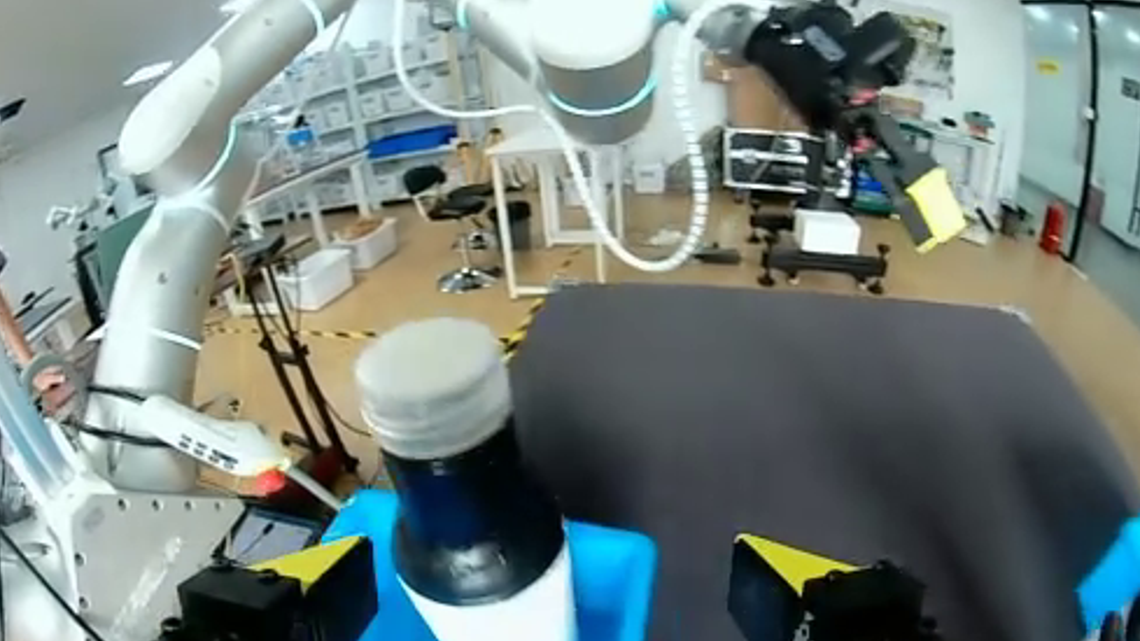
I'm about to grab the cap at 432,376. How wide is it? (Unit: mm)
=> ~37mm
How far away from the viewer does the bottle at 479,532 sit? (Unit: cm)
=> ~13.3cm
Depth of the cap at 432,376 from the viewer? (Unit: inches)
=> ~4.5in
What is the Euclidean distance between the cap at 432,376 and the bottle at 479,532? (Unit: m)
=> ~0.049m
